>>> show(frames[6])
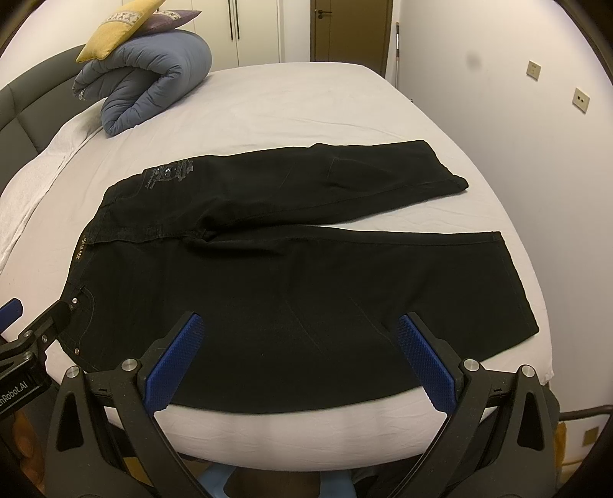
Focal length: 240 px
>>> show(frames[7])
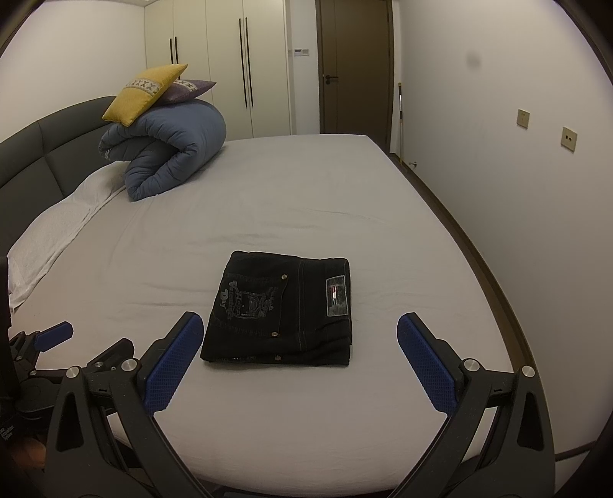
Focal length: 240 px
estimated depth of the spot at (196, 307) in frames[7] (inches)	17.5
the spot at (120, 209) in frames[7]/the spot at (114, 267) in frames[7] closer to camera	spot at (114, 267) in frames[7]
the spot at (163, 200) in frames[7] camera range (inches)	32.2
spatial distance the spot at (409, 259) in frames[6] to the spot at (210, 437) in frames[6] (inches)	14.2
